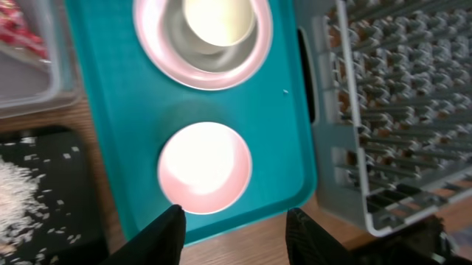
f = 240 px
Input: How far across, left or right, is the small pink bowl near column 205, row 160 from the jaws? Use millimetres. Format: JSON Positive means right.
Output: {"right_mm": -46}
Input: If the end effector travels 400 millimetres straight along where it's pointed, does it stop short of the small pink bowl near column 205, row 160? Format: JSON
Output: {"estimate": false}
